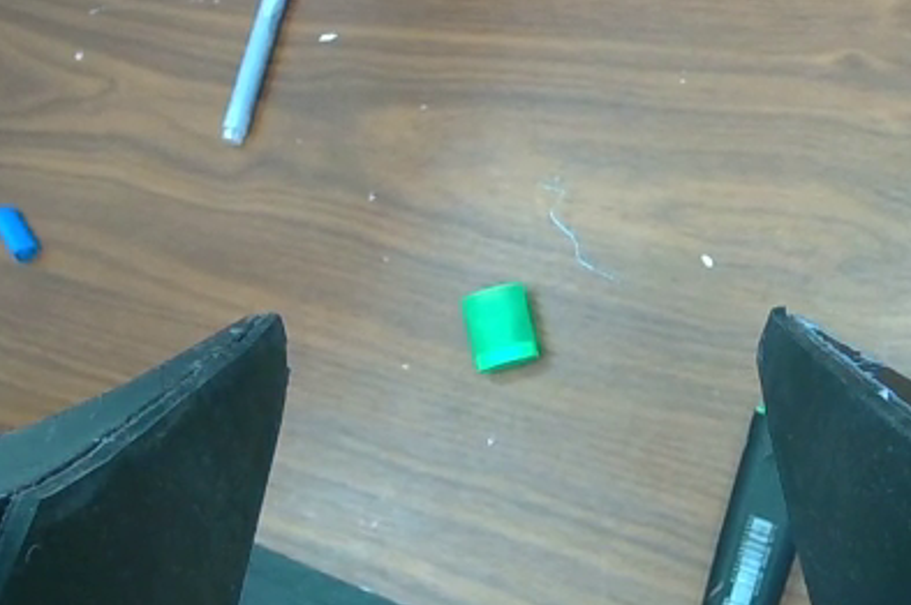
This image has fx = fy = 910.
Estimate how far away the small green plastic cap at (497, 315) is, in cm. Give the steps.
True size ≈ 3.2 cm
Edge pixels: (492, 286), (508, 366)
Size in pixels = √((508 - 492)² + (366 - 286)²) = 82 px
Distance = focal length × true size / size in pixels = 910 × 3.2 / 82 = 35.5 cm
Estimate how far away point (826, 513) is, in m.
0.115
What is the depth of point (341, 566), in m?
0.366
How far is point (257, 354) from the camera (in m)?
0.132
